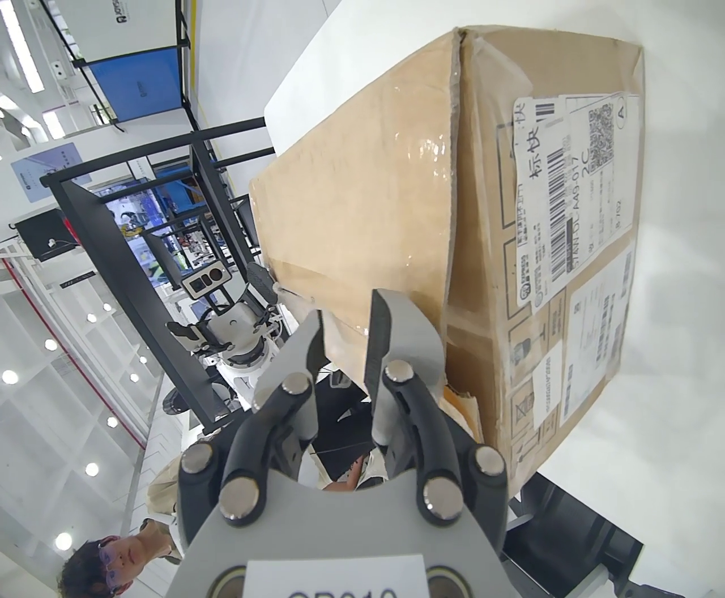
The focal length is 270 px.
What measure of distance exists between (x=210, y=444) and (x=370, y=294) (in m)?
0.091

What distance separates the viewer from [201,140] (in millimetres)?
662

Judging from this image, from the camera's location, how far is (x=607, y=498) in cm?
27.5

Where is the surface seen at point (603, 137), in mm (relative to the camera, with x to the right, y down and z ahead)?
(116, -74, 115)

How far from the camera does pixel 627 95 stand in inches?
4.77

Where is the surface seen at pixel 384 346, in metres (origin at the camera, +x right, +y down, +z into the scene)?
(0.011, 0.018, 0.097)

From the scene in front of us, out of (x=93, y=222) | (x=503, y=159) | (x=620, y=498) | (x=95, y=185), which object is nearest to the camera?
(x=503, y=159)

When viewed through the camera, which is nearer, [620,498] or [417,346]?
[417,346]

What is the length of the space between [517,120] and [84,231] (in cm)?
84.3

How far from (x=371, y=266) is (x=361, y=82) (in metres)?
0.292

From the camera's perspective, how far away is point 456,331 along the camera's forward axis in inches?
4.83

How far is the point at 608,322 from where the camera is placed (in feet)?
0.566

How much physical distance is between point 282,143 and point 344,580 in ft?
2.029

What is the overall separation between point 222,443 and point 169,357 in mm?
799

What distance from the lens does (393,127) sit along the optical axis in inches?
3.82

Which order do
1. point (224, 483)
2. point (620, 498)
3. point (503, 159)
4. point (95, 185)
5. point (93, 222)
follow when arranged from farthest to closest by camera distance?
point (95, 185), point (93, 222), point (620, 498), point (503, 159), point (224, 483)

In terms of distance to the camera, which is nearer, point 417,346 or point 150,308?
point 417,346

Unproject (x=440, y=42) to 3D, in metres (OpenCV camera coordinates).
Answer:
(0.025, -0.072, 0.073)

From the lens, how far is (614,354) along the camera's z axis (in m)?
0.197

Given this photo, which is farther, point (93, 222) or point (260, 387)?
point (93, 222)

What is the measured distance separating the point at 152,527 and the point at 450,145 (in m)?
1.240

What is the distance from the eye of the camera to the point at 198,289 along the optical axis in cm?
39.1

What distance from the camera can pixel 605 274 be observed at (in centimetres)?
15.1
